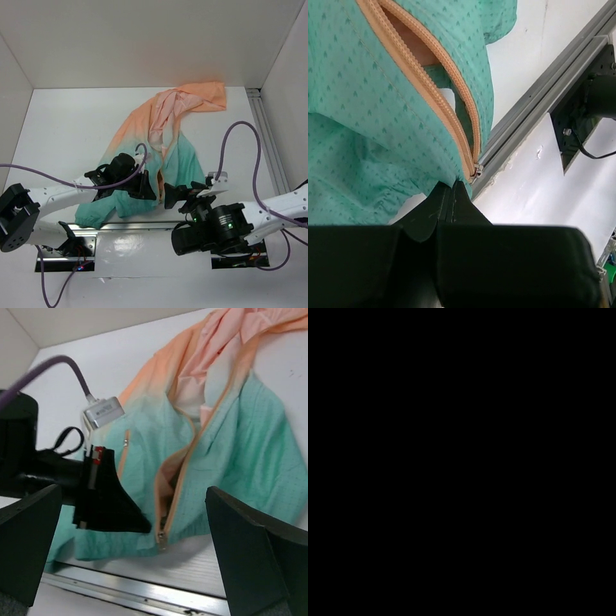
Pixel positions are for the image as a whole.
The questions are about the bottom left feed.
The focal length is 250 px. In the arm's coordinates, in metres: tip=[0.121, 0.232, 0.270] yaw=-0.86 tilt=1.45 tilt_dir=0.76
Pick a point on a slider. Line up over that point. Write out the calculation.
Slider: at (160, 538)
Going straight down, the gripper lands at: (207, 569)
Gap right in the picture ≈ -0.042 m
Gap up in the picture ≈ 0.027 m
Picture right, in the arm's axes = (cos(yaw), sin(yaw)) = (cos(-0.86), sin(-0.86)) = (0.652, -0.758)
Picture up, in the arm's axes = (-sin(yaw), cos(yaw)) = (0.758, 0.652)
Move = gap right * picture right + gap up * picture up = -0.042 * (0.652, -0.758) + 0.027 * (0.758, 0.652) = (-0.007, 0.049) m
Goal = tip + move = (0.121, 0.232) + (-0.007, 0.049) = (0.114, 0.281) m
Length of the move = sqrt((-0.007)^2 + 0.049^2) = 0.049 m
Lined up before the move (within 0.02 m)? 0.049 >= 0.02, so no
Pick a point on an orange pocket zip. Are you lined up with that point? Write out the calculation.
Orange pocket zip: at (124, 452)
Going straight down, the gripper lands at: (207, 569)
Gap right in the picture ≈ -0.138 m
Gap up in the picture ≈ 0.229 m
Picture right, in the arm's axes = (cos(yaw), sin(yaw)) = (cos(-0.86), sin(-0.86)) = (0.652, -0.758)
Picture up, in the arm's axes = (-sin(yaw), cos(yaw)) = (0.758, 0.652)
Move = gap right * picture right + gap up * picture up = -0.138 * (0.652, -0.758) + 0.229 * (0.758, 0.652) = (0.084, 0.254) m
Goal = tip + move = (0.121, 0.232) + (0.084, 0.254) = (0.205, 0.486) m
Length of the move = sqrt(0.084^2 + 0.254^2) = 0.268 m
Lined up (within 0.02 m)? 0.268 >= 0.02, so no
